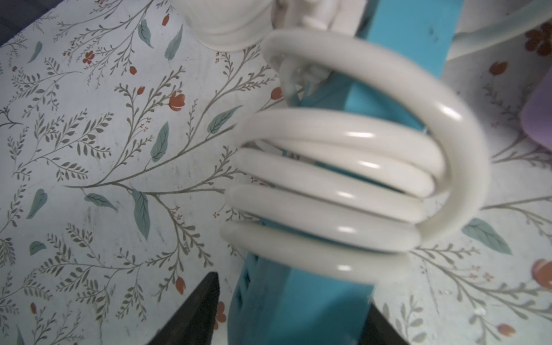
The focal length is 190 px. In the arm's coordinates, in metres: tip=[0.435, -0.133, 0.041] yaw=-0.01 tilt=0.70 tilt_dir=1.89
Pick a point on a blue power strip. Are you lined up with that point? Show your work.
Blue power strip: pixel (412, 39)
Going straight down, the gripper lands at: (285, 269)
Offset right in the image ≈ 0.052 m
Offset up in the image ≈ 0.076 m
Image right, in the arm's axes = (cos(yaw), sin(yaw)) = (cos(-0.01), sin(-0.01)) = (1.000, -0.010)
Image up, in the arm's axes = (-sin(yaw), cos(yaw)) = (0.010, 1.000)
Move = offset right × image right + offset up × image up = 0.052 × (1.000, -0.010) + 0.076 × (0.010, 1.000) = (0.053, 0.075) m
New position = tip + move = (0.435, -0.133) + (0.053, 0.075) = (0.488, -0.058) m
Length of the move = √(0.053² + 0.075²) = 0.092 m
Lined up (within 0.02 m)? 0.092 ≥ 0.02, so no
